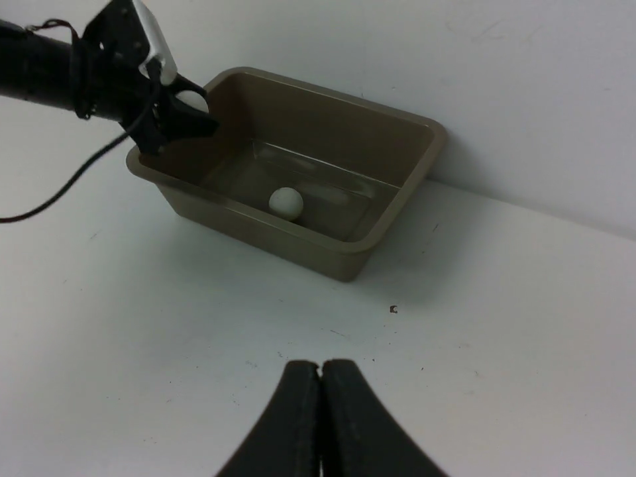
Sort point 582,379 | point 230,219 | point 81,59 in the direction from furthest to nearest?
point 230,219 → point 582,379 → point 81,59

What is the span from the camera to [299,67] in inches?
29.41

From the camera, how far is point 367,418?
90 millimetres

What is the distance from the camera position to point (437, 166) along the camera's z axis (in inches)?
29.62

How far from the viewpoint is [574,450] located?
0.52 m

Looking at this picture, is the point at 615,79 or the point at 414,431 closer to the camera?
the point at 414,431

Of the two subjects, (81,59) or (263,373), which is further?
(263,373)

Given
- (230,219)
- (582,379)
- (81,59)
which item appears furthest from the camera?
(230,219)

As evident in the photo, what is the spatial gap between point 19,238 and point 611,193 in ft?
2.22

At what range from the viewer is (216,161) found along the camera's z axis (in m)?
0.78

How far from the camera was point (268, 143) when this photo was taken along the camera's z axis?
0.81 meters

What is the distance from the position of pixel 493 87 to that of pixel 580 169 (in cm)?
13.4

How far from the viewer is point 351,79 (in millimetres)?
722

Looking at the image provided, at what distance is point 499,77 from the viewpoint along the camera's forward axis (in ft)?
2.08

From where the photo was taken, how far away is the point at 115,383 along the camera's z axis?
0.57 meters

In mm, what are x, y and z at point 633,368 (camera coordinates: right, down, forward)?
(299, 123, 579)

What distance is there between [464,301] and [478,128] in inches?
7.86

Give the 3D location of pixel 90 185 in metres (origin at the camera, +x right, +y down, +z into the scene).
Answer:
(-0.291, -0.067, 0.765)

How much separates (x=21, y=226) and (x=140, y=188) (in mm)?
146

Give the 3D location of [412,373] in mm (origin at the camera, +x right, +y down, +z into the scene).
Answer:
(90, 129, 576)

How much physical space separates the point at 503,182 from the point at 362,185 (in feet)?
0.55

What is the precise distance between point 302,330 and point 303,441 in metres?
0.53
